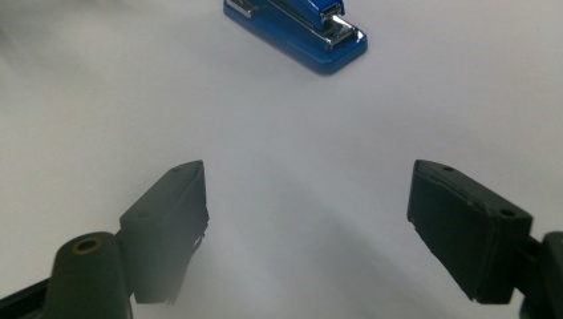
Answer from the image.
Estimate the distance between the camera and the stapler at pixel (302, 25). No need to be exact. 21 cm
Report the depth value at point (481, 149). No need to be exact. 16 cm
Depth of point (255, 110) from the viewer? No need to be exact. 19 cm
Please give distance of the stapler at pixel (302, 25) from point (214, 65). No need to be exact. 7 cm
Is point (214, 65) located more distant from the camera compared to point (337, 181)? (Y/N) Y
